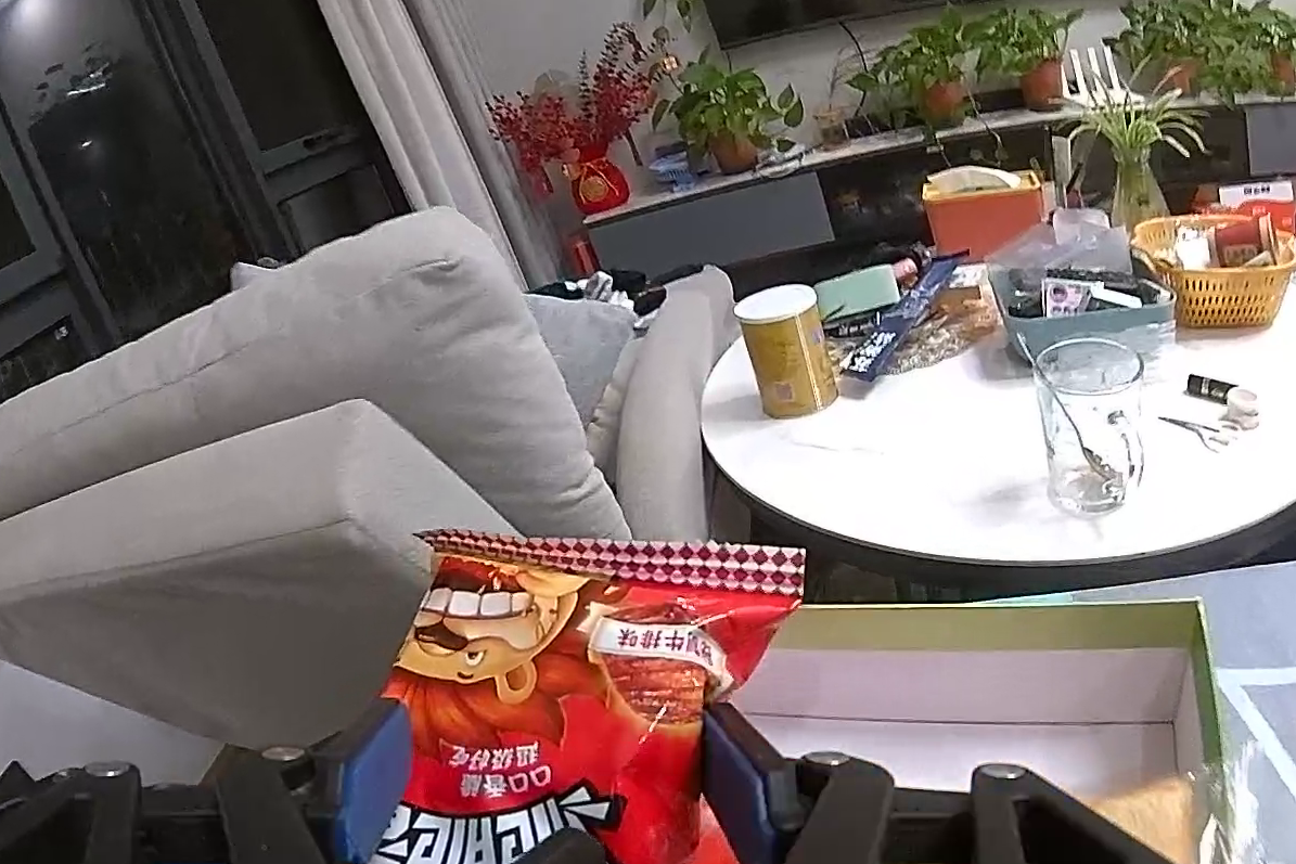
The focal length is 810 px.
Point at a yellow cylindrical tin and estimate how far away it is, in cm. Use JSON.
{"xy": [784, 353], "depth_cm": 73.9}
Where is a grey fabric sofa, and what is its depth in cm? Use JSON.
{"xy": [282, 476], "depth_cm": 39.1}
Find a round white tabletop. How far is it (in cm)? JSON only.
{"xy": [978, 476], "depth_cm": 58.0}
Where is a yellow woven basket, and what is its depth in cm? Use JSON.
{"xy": [1218, 283], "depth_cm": 55.6}
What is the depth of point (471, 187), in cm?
204.4
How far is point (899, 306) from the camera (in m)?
0.80
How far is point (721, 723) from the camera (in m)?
0.12
